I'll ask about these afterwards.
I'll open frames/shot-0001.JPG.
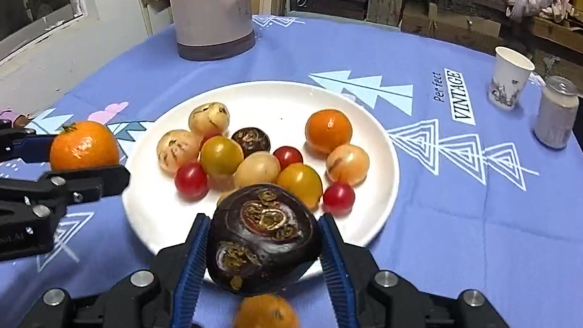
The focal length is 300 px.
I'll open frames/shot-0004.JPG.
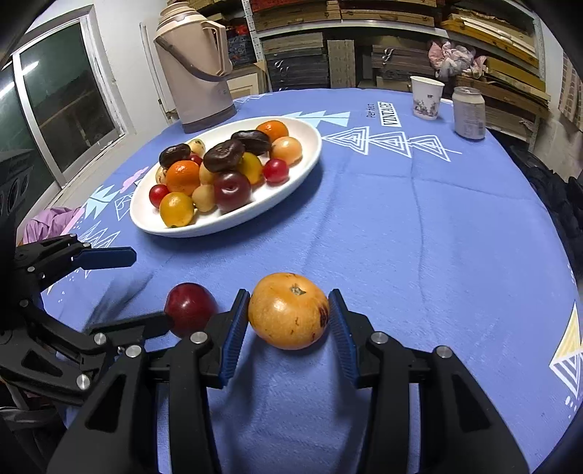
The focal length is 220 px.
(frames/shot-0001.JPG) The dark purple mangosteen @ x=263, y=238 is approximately 4.1 cm in width.
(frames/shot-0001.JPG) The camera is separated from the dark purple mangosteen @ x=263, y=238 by 10.2 cm.
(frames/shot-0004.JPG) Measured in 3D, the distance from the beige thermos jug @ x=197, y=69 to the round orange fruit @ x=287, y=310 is 53.1 cm.
